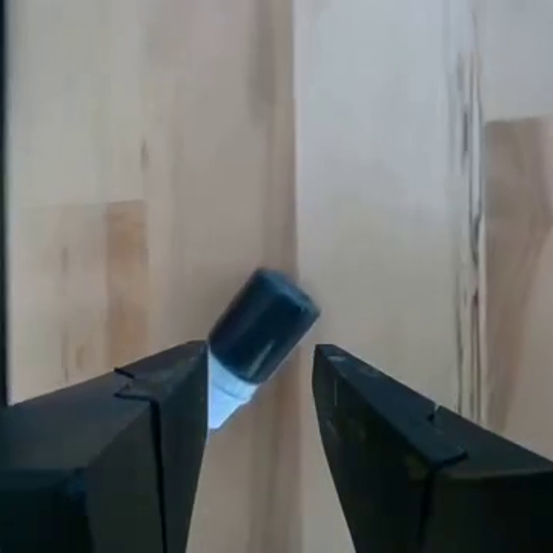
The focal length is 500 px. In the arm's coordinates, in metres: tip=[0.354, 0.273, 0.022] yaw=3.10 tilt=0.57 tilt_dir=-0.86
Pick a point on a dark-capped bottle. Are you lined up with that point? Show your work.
Dark-capped bottle: pixel (255, 337)
Spot straight below the gripper: (285, 354)
Error right in the image ≈ -0.007 m
Error up in the image ≈ 0.005 m
Image right, in the arm's axes = (cos(yaw), sin(yaw)) = (cos(3.10), sin(3.10)) = (-0.999, 0.042)
Image up, in the arm's axes = (-sin(yaw), cos(yaw)) = (-0.042, -0.999)
Move = error right × image right + error up × image up = -0.007 × (-0.999, 0.042) + 0.005 × (-0.042, -0.999) = (0.007, -0.005) m
Target = tip + move = (0.354, 0.273) + (0.007, -0.005) = (0.361, 0.268) m
Length of the move = √(0.007² + (-0.005)²) = 0.009 m
Lined up (within 0.02 m)? 0.009 < 0.02, so yes
